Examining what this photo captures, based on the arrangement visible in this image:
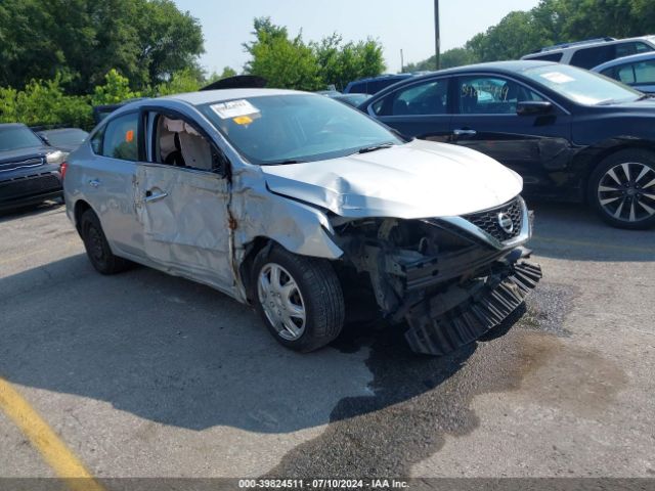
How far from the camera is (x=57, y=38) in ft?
116

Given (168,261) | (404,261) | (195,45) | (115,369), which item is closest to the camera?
(404,261)

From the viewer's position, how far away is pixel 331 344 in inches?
163

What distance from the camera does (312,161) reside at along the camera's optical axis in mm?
4172

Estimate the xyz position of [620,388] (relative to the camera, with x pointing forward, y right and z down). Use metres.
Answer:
(3.30, 1.57, 0.76)

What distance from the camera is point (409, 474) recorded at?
2.79 meters

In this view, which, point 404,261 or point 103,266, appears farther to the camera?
point 103,266

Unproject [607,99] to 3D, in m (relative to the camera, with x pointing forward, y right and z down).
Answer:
(6.42, 2.92, -1.52)

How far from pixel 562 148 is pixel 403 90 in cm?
224

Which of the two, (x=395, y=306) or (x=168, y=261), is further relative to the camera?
(x=168, y=261)

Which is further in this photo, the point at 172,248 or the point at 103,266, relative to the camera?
the point at 103,266

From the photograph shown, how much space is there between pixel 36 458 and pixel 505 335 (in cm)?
285

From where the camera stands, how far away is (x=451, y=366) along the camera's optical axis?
12.1ft

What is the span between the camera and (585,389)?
332cm

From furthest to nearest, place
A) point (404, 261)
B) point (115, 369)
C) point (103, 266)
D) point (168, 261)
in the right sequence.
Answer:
point (103, 266)
point (168, 261)
point (115, 369)
point (404, 261)

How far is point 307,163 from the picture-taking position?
4.12 m

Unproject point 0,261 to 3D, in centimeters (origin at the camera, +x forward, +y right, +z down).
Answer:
(741, -393, 19)

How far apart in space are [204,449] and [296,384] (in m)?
0.74

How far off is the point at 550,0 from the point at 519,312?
72.8 m

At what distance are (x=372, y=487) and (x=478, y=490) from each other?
46 centimetres

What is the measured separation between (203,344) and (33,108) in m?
24.2

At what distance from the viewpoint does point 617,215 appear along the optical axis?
19.5ft

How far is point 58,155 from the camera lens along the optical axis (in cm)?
1106
